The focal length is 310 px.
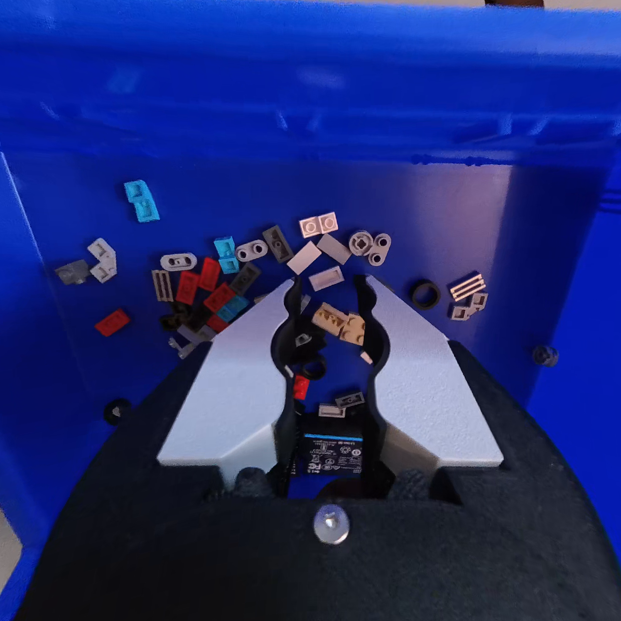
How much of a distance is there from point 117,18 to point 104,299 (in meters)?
0.153

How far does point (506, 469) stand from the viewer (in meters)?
0.060

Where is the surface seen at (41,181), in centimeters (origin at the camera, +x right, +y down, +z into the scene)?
(-11.5, -5.6, 14.4)

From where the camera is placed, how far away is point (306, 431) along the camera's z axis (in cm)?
17.9

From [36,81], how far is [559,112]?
9.0 cm

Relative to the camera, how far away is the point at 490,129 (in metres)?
0.065

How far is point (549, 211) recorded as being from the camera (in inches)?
5.30

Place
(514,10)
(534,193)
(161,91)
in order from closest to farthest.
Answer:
1. (514,10)
2. (161,91)
3. (534,193)

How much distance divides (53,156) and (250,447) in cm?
15.1

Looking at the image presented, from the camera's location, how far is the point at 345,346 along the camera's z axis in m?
0.170

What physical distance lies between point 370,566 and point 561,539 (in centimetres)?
3.4

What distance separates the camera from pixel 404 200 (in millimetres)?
138

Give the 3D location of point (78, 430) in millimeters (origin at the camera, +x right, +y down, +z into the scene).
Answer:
(-128, 67, 184)

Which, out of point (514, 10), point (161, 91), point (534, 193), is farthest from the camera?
point (534, 193)

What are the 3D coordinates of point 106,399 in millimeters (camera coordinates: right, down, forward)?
(-118, 52, 191)

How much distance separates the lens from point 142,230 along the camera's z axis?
0.151 metres

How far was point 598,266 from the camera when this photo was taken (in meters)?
0.133

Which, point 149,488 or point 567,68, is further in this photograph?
point 149,488

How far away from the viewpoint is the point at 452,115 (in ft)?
0.194

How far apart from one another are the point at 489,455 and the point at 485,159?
4.54 inches

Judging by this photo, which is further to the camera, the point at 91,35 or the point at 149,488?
the point at 149,488

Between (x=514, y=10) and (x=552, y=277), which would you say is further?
(x=552, y=277)

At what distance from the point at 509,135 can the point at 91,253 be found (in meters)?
0.174
